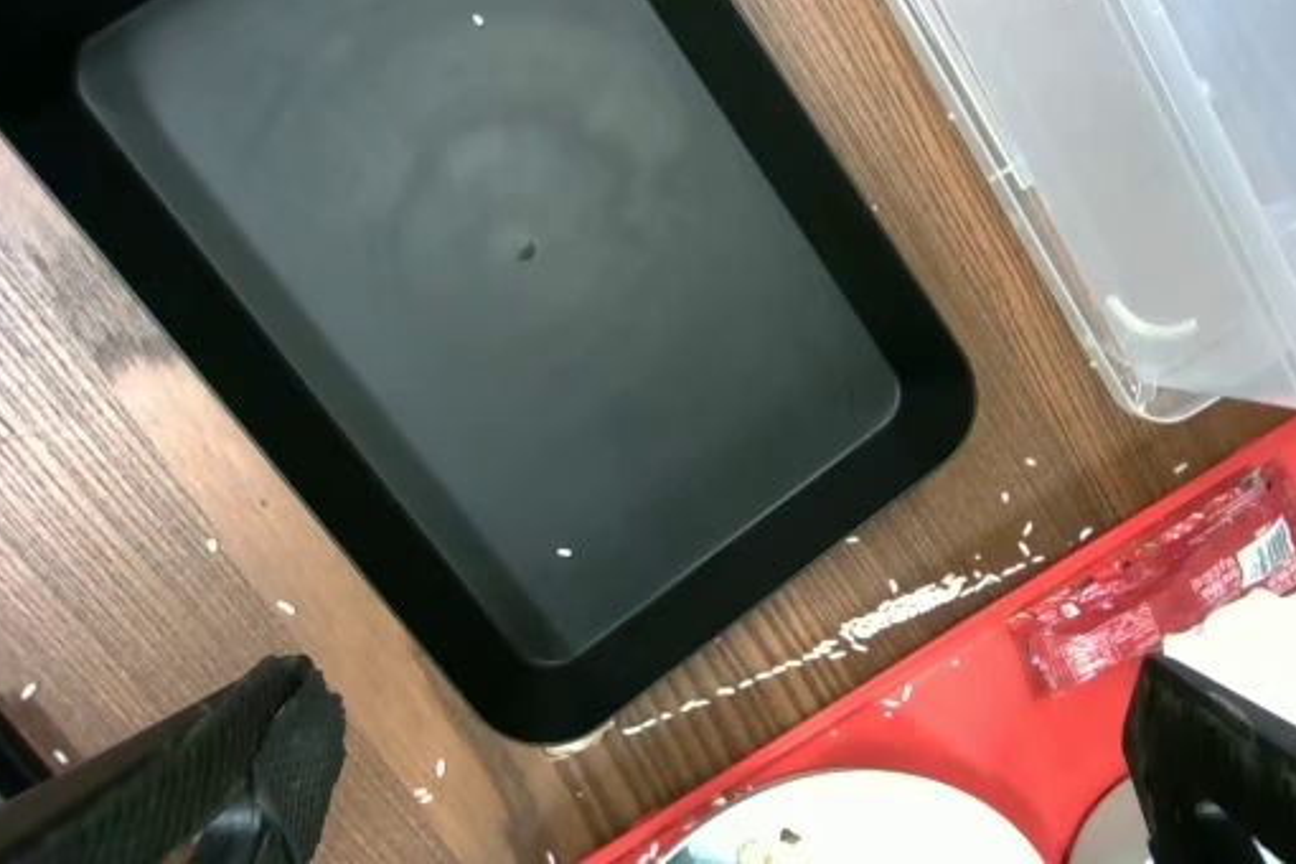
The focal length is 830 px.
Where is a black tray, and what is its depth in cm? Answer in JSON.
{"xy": [453, 181], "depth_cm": 27.5}
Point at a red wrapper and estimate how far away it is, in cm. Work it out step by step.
Pixel: (1236, 545)
Endpoints: (1141, 537), (1186, 628)
Span in the image = √((1186 − 1141)² + (628 − 537)²) = 102 px
True span ≈ 3.7 cm
Distance = focal length × true span ÷ span in the image = 830 × 3.7 ÷ 102 = 30.1 cm
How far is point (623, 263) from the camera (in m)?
0.286
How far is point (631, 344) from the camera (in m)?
0.288
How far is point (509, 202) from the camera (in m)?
0.278
